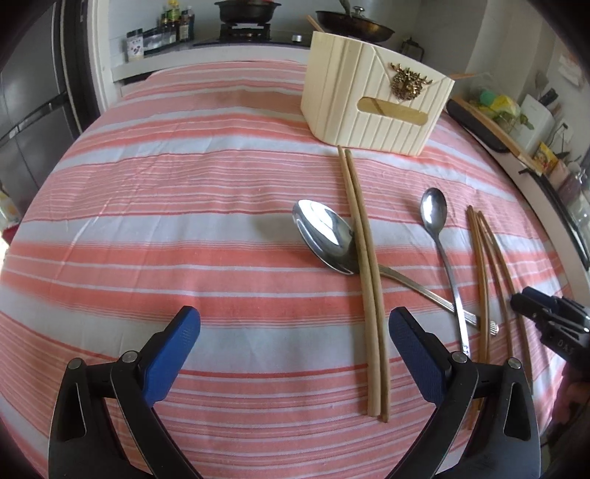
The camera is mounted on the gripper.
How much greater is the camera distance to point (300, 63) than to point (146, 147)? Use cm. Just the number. 30
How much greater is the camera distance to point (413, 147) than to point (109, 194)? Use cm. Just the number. 9
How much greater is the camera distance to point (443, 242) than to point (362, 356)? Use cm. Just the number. 6
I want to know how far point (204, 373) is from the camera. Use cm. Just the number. 10
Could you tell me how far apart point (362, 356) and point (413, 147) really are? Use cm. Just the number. 26
